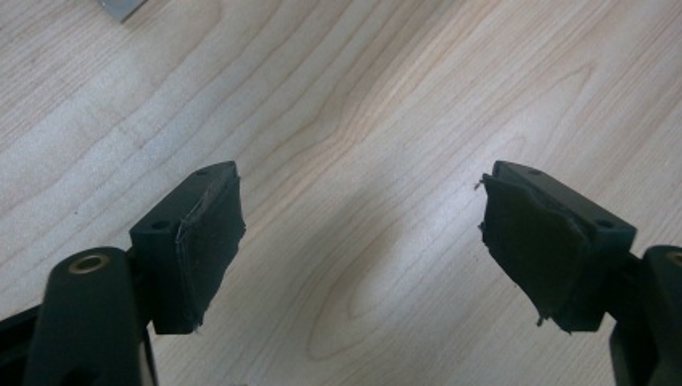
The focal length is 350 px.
(1) In this image, is point (108,176) over 8 in away from the camera?
Solution: no
(2) i need the depth for point (361,269)
Tell me briefly.
Solution: About 5.4 in from the camera.
(3) What's the camera's distance to point (475,26)? Answer in a sentence.
Solution: I'd say 5.9 in.
(4) Point (108,176) from point (475,26), distance? Tell me briefly.
Solution: Close to 6.3 in.
